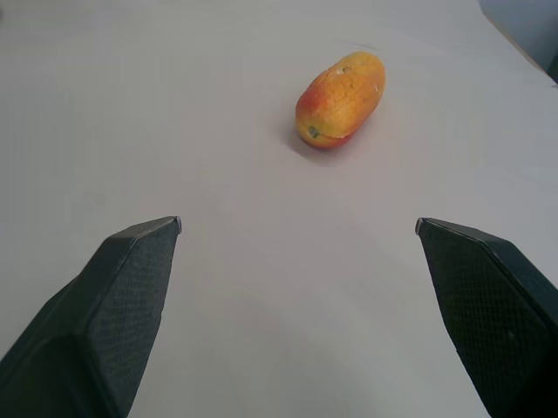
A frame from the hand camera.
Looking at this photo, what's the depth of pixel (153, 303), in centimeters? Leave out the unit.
8.1
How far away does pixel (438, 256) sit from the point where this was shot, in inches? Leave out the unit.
3.5
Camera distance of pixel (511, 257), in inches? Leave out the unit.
2.6
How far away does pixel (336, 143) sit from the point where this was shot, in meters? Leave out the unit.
0.245
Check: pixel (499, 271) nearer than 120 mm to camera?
Yes
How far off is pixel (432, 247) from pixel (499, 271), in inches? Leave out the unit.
1.1
